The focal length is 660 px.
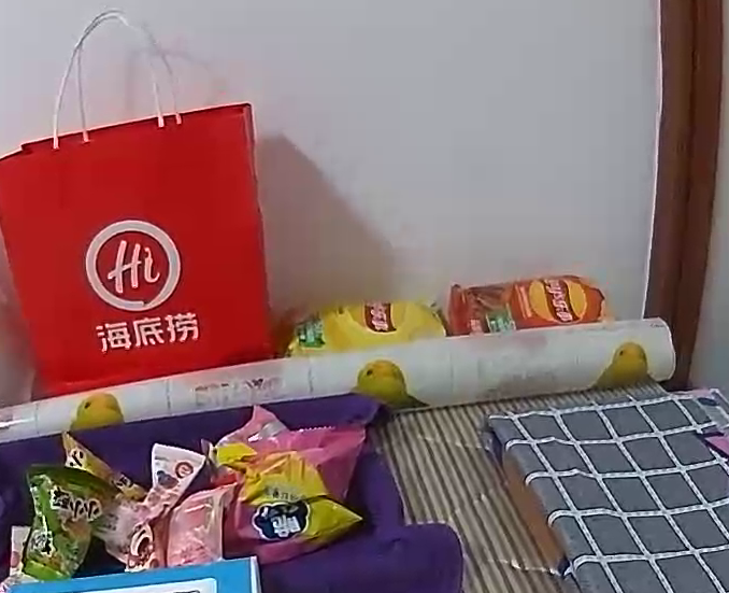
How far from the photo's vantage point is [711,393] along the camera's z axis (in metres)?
0.544

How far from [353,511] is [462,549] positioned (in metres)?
0.082

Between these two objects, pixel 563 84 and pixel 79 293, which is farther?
pixel 563 84

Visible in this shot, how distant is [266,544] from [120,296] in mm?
273

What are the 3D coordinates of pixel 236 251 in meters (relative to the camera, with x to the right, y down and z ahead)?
(-0.110, -0.041, 0.569)

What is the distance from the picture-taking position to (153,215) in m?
0.543

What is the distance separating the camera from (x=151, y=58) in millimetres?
619

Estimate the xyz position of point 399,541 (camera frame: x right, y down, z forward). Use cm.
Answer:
(2.2, 14.9, 38.5)

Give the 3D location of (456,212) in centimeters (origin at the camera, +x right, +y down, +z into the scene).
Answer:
(10.0, -9.5, 72.7)

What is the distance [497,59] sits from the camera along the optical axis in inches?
26.58

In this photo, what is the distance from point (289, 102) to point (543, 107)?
10.68 inches

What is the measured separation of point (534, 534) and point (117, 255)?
0.409 m

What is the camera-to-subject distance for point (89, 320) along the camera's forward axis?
570 millimetres

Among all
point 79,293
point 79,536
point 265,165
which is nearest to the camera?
point 79,536

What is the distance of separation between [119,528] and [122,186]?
28.1 centimetres

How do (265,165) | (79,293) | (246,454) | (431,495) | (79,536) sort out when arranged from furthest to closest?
(265,165) > (79,293) > (431,495) > (246,454) > (79,536)

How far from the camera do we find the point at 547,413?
524 millimetres

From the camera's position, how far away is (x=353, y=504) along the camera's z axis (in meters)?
0.458

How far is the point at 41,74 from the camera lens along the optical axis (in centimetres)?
60.1

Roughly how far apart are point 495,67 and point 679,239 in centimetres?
29.5

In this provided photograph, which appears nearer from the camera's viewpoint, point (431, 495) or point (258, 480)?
point (258, 480)

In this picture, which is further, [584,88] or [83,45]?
[584,88]

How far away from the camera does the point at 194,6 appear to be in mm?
609
